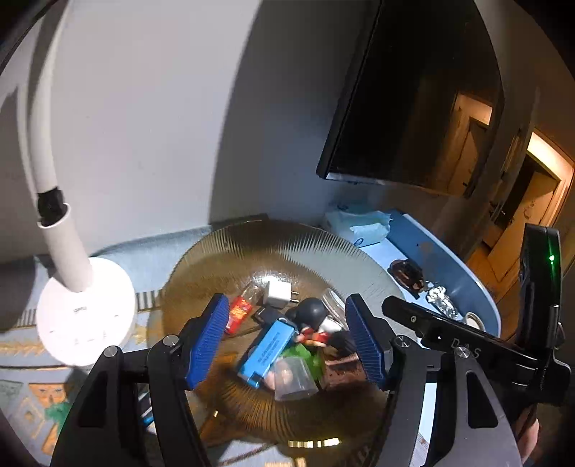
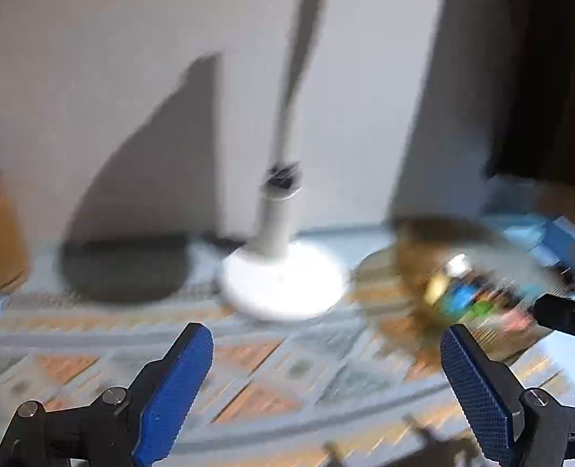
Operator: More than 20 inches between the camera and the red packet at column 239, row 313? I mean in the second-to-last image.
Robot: No.
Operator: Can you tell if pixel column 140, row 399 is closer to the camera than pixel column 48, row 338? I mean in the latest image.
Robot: Yes.
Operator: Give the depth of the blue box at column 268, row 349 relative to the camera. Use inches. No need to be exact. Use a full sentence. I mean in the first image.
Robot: The range from the camera to the blue box at column 268, row 349 is 8 inches.
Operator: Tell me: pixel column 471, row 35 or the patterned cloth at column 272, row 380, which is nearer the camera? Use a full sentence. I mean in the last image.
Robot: Comparing pixel column 471, row 35 and the patterned cloth at column 272, row 380, the smaller distance from the camera belongs to the patterned cloth at column 272, row 380.
